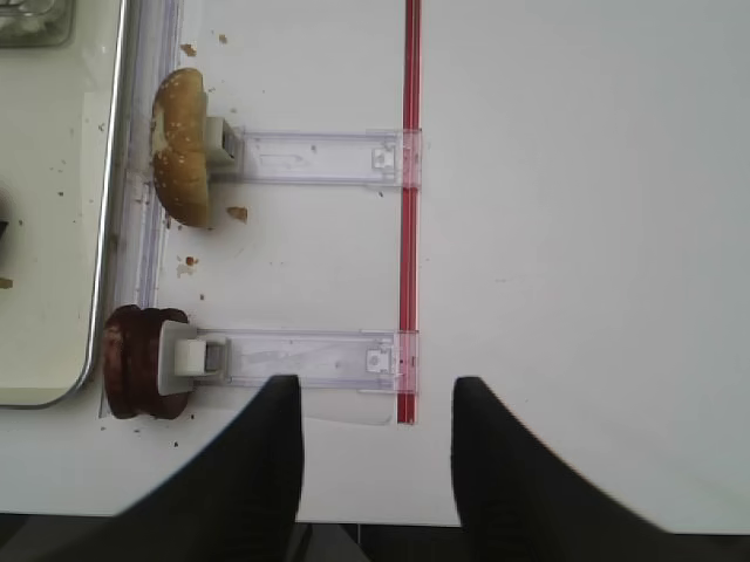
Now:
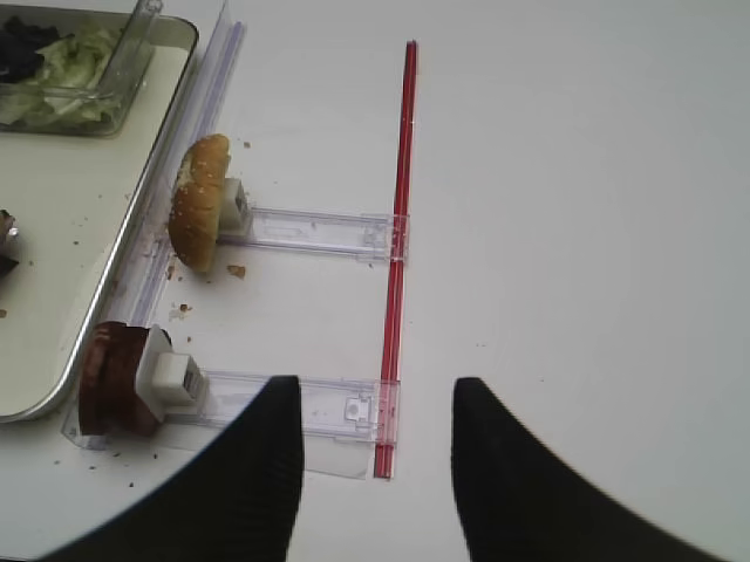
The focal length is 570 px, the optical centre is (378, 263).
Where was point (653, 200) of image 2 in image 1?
[709, 79]
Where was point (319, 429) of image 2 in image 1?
[342, 381]
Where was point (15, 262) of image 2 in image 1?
[5, 223]
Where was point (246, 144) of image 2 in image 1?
[222, 38]
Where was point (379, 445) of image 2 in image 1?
[401, 394]
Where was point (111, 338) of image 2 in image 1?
[124, 336]
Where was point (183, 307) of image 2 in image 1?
[189, 260]
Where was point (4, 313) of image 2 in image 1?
[9, 282]
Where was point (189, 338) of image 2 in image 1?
[201, 296]
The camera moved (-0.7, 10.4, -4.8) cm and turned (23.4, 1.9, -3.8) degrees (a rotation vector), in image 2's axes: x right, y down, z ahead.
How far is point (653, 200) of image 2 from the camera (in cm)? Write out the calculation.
Same point in image 1: (709, 79)
Lens distortion: small
Without the rotation = (709, 79) rotated by (-23.4, -1.9, 3.8) degrees = (676, 339)
Disparity in y = 339 - 200 = 139 px
Pixels from centre = 339 - 263 = 76 px
Depth = (focal length * move down - pixels from centre * move ahead) / disparity = (570 * 10.4 - 76 * (-4.8)) / 139 = (5928 - (-364.8)) / 139 = 6292.8 / 139 = 45.3 cm
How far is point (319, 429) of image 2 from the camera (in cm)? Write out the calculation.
Same point in image 1: (342, 381)
Lens distortion: small
Without the rotation = (342, 381) rotated by (-23.4, -1.9, 3.8) degrees = (296, 660)
Disparity in y = 660 - 429 = 231 px
Pixels from centre = 660 - 263 = 397 px
Depth = (focal length * move down - pixels from centre * move ahead) / disparity = (570 * 10.4 - 397 * (-4.8)) / 231 = (5928 - (-1905.6)) / 231 = 7833.6 / 231 = 33.9 cm
